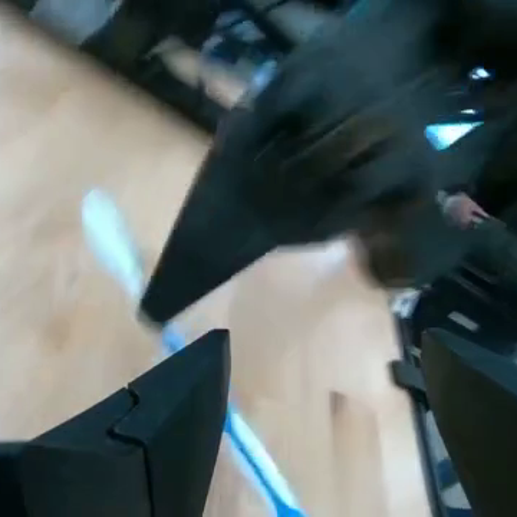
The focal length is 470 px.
1. To get my fingers lined up with the toothbrush, which way and how far do I move sideways, in mm? Format: JSON Use signs: + is right.
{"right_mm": -135}
2. How far must the jaws travel forward to reach the level of the toothbrush, in mm? Format: JSON
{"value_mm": 226}
